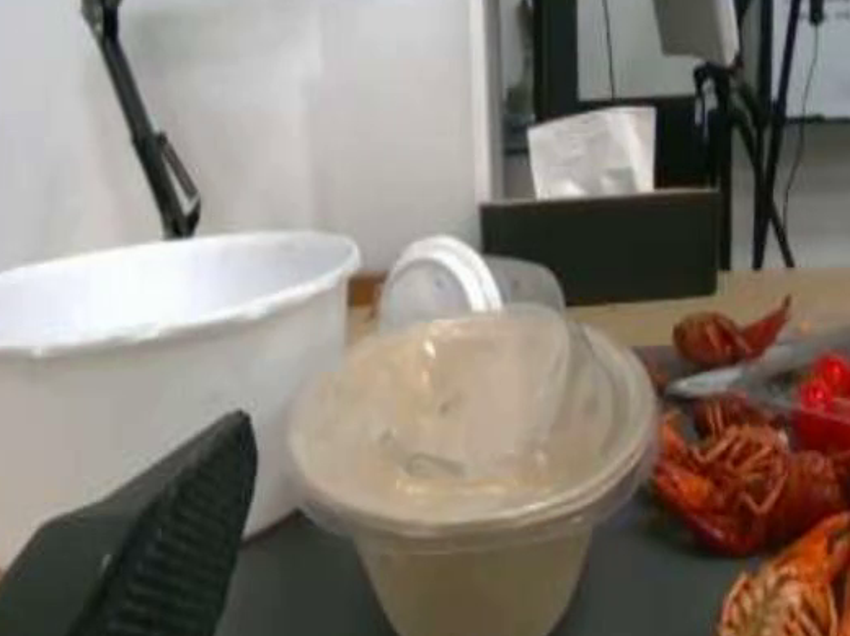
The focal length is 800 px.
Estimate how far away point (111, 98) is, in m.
0.811
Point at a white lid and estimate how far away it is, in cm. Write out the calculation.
Pixel: (441, 278)
Edges: (382, 288), (488, 269)
Size in the image = √((488 - 382)² + (288 - 269)²) = 108 px
Physical size ≈ 6.8 cm
Distance from the camera = focal length · physical size / size in the image = 800 · 6.8 / 108 = 50.4 cm
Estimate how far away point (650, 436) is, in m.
0.284
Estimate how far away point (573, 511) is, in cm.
24.0
